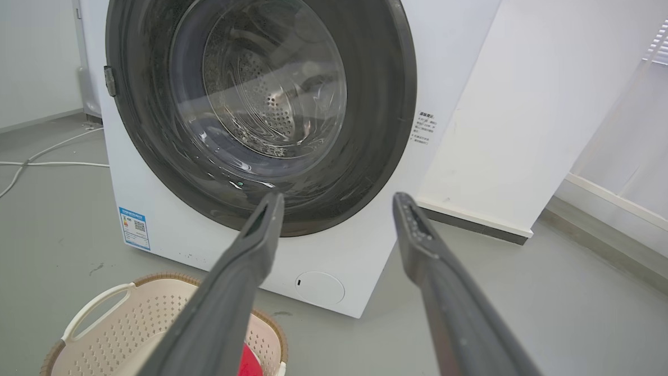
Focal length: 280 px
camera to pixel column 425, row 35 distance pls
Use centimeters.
36.8cm
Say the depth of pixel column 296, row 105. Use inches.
19.3in
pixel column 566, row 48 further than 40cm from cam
yes
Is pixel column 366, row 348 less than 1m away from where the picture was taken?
yes
